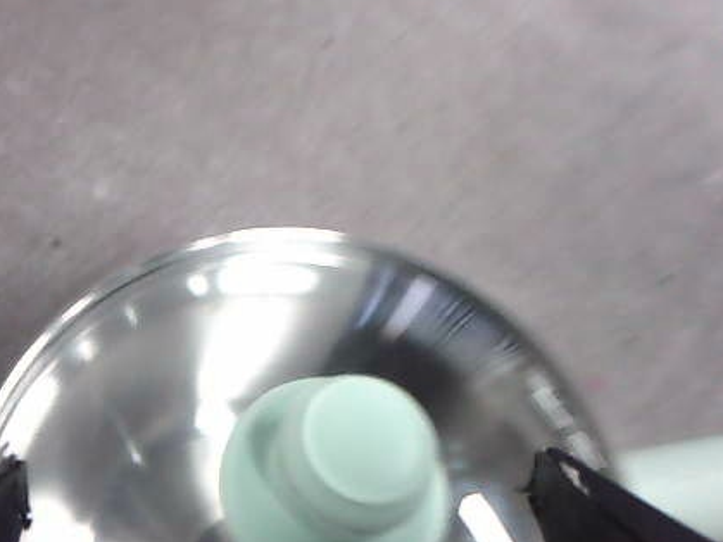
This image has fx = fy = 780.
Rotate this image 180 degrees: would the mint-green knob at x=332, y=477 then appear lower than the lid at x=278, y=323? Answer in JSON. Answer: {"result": "no"}
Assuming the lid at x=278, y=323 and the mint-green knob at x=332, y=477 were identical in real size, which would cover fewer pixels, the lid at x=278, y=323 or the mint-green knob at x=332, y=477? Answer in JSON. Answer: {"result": "the lid"}
